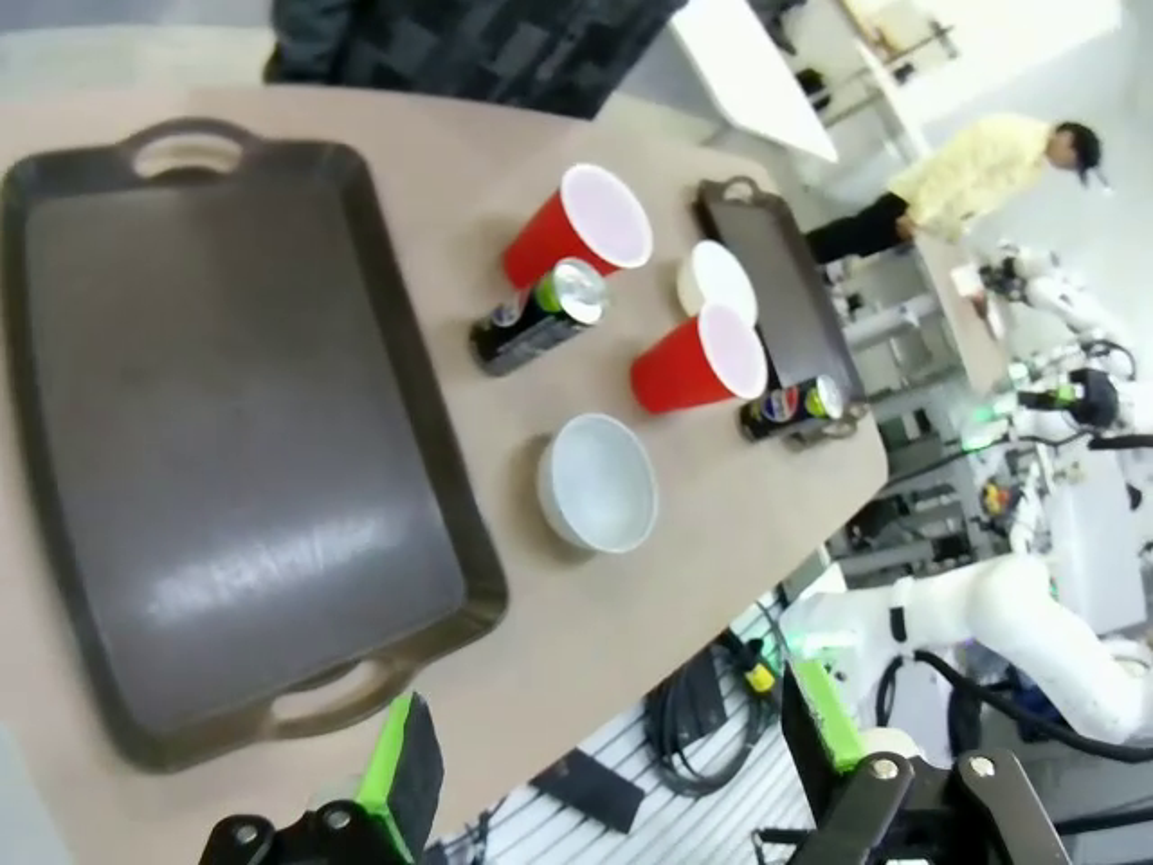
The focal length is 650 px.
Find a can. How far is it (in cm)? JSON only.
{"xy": [559, 307], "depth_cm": 44.4}
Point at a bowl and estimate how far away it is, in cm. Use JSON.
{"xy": [595, 473], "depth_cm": 54.0}
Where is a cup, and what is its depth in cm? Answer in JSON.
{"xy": [590, 220], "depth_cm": 50.9}
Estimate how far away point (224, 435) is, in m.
0.368
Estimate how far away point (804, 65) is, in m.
3.948
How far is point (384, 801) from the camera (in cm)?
10.5
